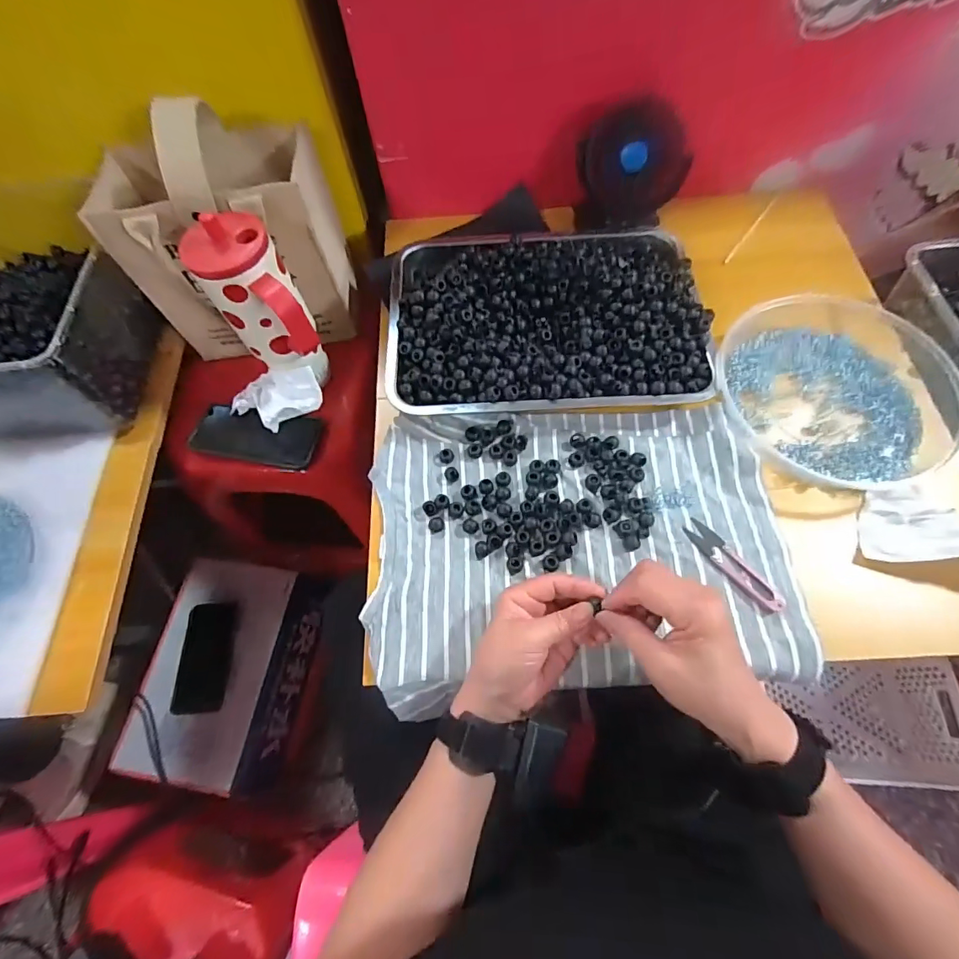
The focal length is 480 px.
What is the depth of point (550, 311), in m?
0.506
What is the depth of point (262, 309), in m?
0.492
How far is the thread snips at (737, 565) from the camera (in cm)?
43.4
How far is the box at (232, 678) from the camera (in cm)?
81.5
